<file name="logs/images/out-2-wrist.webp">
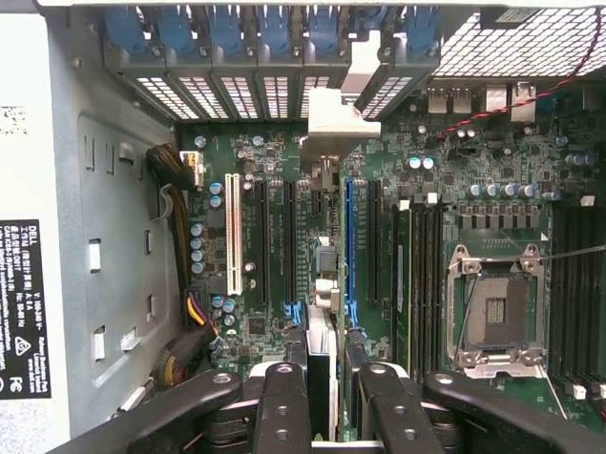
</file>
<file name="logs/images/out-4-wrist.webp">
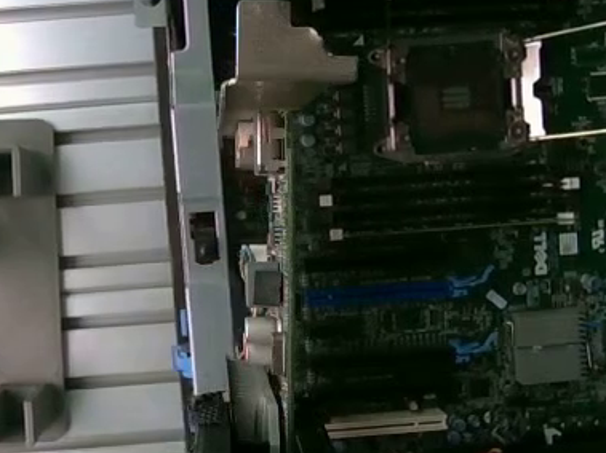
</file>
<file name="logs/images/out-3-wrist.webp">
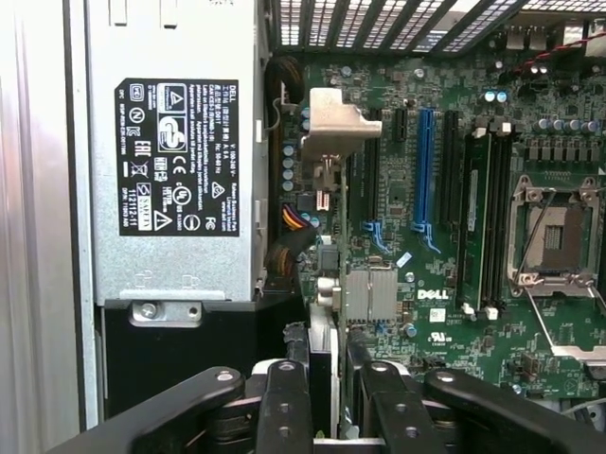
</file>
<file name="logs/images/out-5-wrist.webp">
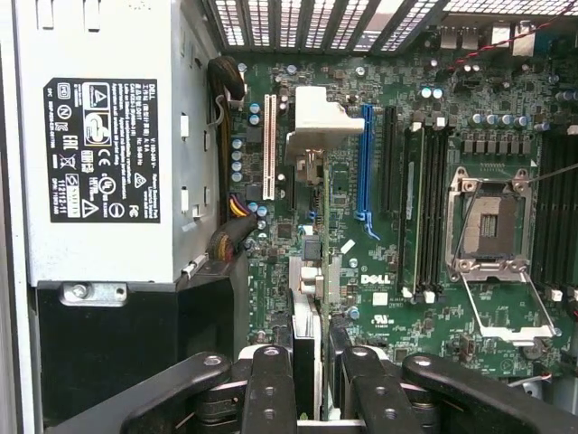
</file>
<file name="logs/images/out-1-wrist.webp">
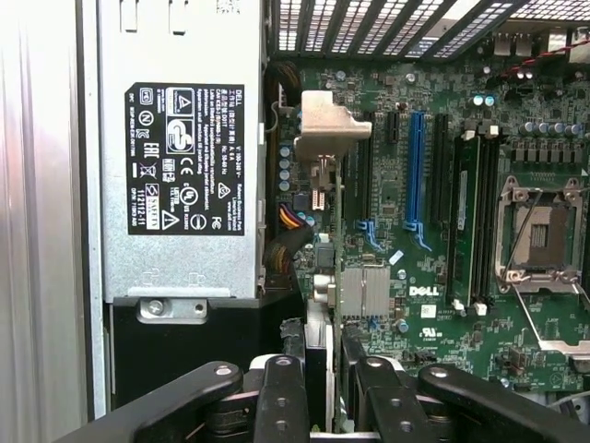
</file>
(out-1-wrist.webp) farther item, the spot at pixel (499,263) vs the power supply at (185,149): The spot at pixel (499,263)
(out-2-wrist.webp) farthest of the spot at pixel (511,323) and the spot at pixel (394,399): The spot at pixel (511,323)
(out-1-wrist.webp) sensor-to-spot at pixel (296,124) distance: 298 millimetres
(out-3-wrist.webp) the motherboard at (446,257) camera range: 312 millimetres
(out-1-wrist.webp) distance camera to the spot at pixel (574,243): 319 millimetres
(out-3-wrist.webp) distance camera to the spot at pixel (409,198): 306 millimetres
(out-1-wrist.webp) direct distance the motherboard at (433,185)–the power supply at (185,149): 222 millimetres
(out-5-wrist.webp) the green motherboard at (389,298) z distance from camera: 322 millimetres
